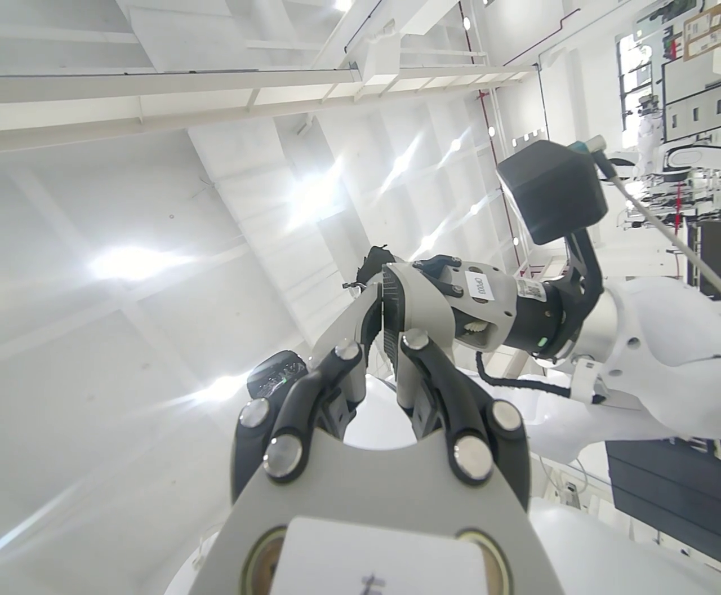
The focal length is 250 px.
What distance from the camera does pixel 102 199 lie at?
6.793 feet

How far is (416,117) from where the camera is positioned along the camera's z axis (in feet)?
14.895

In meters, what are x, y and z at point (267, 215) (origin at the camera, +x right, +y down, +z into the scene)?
(-1.225, -0.675, 2.678)

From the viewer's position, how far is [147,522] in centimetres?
217.5

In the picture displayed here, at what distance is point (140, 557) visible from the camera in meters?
2.123

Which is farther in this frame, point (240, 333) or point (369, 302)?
point (240, 333)

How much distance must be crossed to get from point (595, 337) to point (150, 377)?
121.85 inches

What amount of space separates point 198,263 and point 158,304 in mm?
478

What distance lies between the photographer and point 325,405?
0.258ft

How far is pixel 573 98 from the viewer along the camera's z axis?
481.4cm

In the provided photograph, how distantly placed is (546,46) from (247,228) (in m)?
6.212

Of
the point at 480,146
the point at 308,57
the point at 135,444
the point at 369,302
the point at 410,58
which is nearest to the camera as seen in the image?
the point at 369,302

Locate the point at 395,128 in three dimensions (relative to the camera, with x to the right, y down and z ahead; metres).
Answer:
(0.223, -2.486, 4.151)

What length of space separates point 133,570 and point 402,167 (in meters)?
5.425

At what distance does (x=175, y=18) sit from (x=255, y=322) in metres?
2.681

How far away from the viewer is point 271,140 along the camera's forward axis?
8.984ft

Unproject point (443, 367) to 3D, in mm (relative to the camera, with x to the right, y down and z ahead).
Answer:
(21, 30, 85)

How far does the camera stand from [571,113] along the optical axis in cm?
491.7

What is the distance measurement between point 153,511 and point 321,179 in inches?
146.88

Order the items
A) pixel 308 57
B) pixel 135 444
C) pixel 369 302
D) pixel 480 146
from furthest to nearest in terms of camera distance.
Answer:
pixel 480 146 → pixel 308 57 → pixel 135 444 → pixel 369 302

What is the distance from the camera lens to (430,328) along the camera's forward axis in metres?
0.109

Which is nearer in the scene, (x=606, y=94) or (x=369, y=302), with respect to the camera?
(x=369, y=302)
